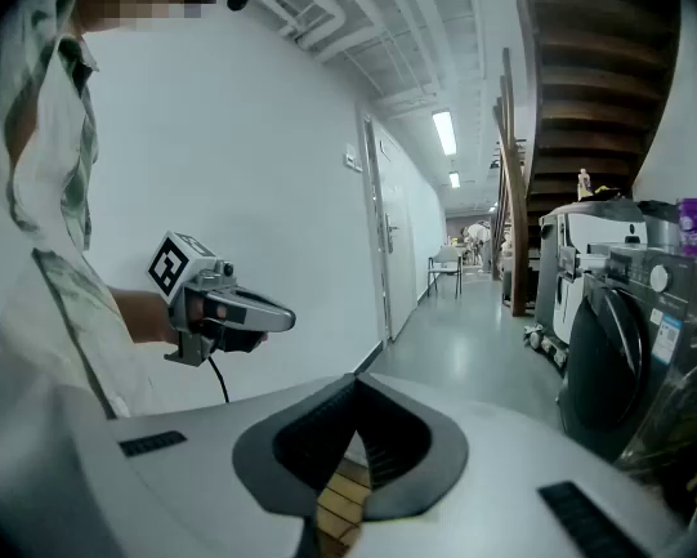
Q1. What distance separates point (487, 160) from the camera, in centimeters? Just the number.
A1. 309.0

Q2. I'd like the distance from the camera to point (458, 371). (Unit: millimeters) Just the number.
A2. 1188

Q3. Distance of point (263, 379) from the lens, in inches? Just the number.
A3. 28.5

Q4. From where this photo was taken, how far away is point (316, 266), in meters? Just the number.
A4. 1.013

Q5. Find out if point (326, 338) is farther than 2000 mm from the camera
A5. No.

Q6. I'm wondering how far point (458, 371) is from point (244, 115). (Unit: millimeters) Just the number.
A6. 1910

